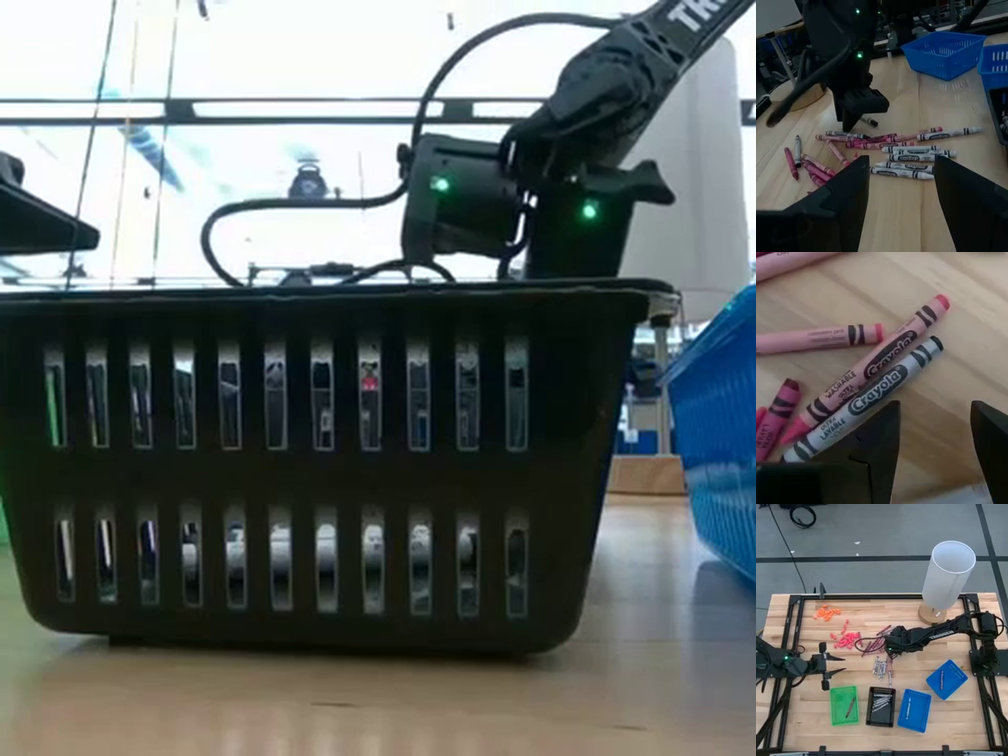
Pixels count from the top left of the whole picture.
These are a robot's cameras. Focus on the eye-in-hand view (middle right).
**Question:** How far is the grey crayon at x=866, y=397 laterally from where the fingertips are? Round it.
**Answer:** The side-to-side move that centers the gripper on the grey crayon at x=866, y=397 is 3 cm left.

